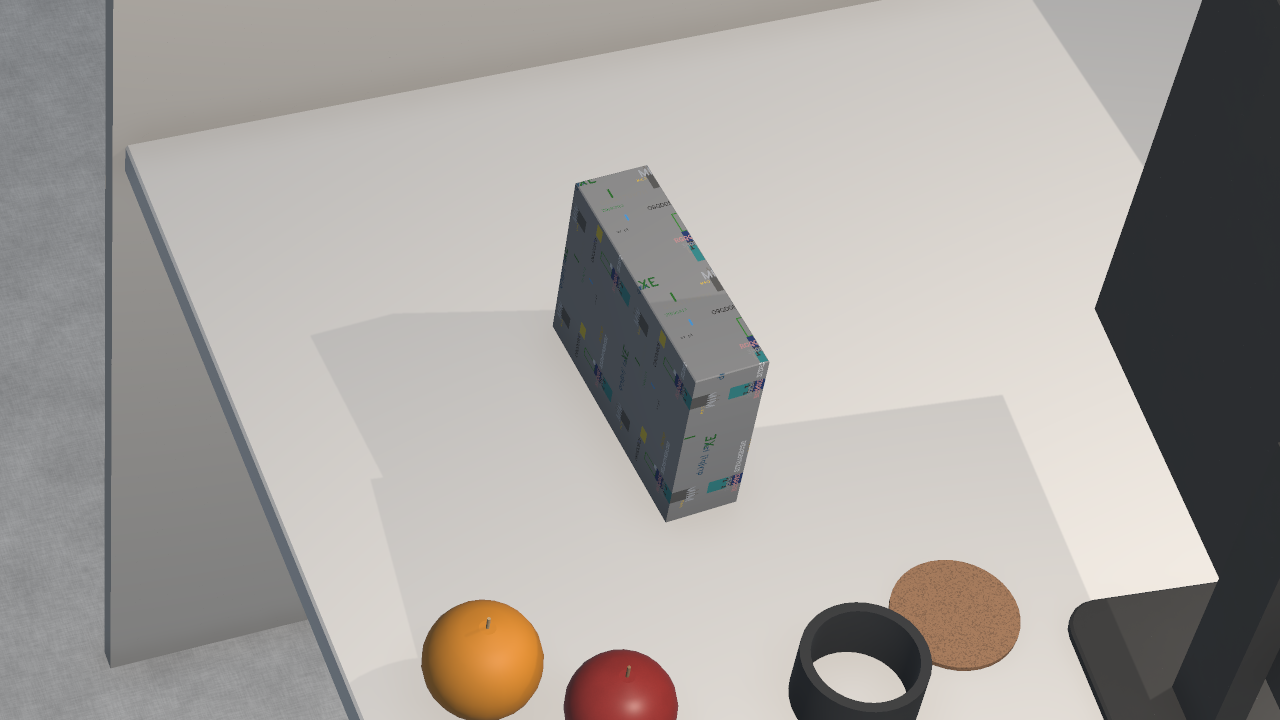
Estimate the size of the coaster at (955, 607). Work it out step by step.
Real size ~ 9.2 cm
Edge pixels: (922, 564), (997, 662)
Size in the image = sqrt((997 - 922)**2 + (662 - 564)**2) = 123 px
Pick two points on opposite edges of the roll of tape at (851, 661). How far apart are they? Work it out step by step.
Real size ~ 9.4 cm
Edge pixels: (795, 661), (931, 661)
Size in the image = 931 - 795 = 136 px
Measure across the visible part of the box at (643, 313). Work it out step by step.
Real size ~ 23.8 cm
Edge pixels: (574, 193), (740, 482)
Size in the image = sqrt((740 - 574)**2 + (482 - 193)**2) = 333 px
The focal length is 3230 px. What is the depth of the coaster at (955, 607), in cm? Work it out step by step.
Depth = focal length * real size / size in the image = 3230 * 9.2 / 123 = 241.6 cm
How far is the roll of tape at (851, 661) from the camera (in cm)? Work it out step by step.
Depth = focal length * real size / size in the image = 3230 * 9.4 / 136 = 223.2 cm
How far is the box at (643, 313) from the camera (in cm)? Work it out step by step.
Depth = focal length * real size / size in the image = 3230 * 23.8 / 333 = 230.9 cm
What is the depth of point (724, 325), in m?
2.222
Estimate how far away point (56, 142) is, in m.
3.416
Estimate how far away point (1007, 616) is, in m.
2.281
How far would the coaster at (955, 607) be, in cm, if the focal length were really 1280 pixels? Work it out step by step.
Depth = focal length * real size / size in the image = 1280 * 9.2 / 123 = 95.7 cm
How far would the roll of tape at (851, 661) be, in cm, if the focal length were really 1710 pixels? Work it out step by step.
Depth = focal length * real size / size in the image = 1710 * 9.4 / 136 = 118.2 cm
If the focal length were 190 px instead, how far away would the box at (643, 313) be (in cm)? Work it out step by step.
Depth = focal length * real size / size in the image = 190 * 23.8 / 333 = 13.6 cm
